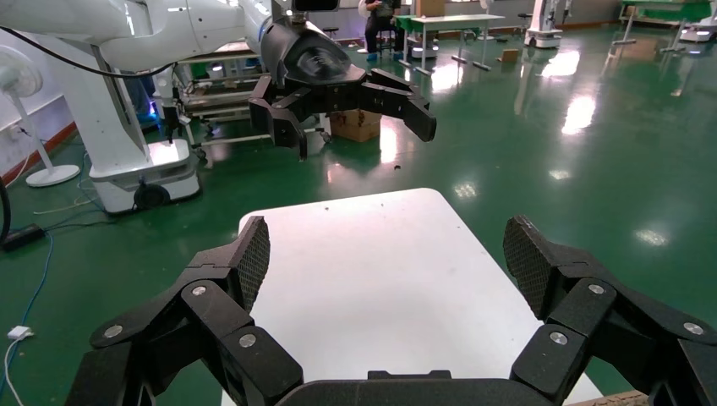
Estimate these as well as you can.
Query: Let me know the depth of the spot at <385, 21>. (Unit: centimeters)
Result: 475.9 cm.
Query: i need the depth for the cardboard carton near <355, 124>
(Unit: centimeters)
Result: 255.8 cm.
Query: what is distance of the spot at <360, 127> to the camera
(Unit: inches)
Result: 99.9 in.
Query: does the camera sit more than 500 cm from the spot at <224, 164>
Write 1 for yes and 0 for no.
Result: 0
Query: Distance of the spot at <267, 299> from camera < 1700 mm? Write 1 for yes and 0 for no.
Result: 1
